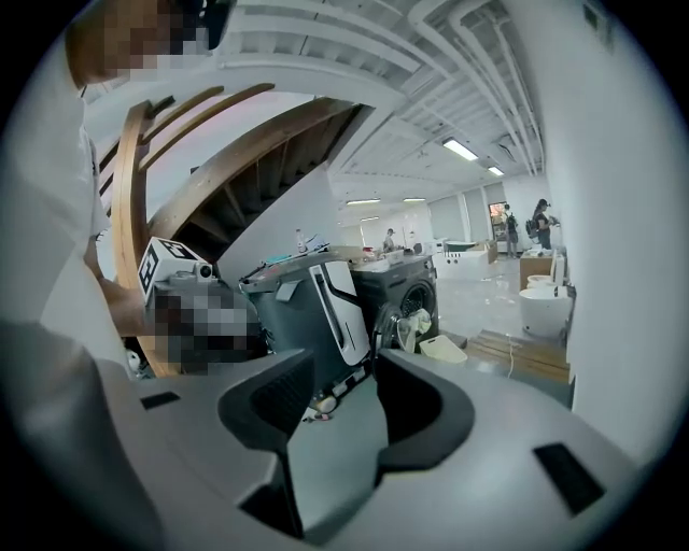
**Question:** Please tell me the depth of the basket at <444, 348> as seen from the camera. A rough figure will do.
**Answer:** 1.14 m

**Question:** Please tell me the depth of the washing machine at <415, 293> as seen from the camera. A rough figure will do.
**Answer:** 1.34 m

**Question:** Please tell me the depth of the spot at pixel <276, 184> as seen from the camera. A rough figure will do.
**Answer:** 1.58 m

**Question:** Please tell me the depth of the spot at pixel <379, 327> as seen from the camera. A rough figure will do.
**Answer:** 0.79 m

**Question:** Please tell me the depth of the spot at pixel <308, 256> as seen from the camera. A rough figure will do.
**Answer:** 1.01 m

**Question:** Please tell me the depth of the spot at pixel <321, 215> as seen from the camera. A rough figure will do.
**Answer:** 2.32 m

